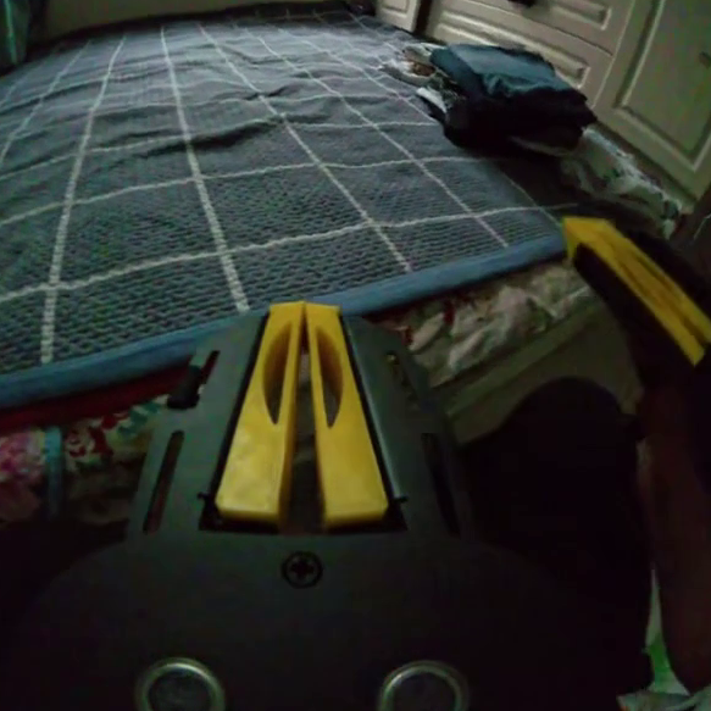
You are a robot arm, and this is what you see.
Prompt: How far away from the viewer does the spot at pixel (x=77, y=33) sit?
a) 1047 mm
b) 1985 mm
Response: a

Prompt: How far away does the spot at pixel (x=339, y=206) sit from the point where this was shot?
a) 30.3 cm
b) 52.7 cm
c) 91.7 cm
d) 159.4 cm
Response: b

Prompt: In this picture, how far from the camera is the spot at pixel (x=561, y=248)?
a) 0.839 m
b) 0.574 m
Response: b

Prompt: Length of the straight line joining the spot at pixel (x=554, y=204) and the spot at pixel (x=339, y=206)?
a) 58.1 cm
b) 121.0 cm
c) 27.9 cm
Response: a

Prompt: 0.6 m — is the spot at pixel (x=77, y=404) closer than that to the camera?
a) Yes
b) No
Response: a

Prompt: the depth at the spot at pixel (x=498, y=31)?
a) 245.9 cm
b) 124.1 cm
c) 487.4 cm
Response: b

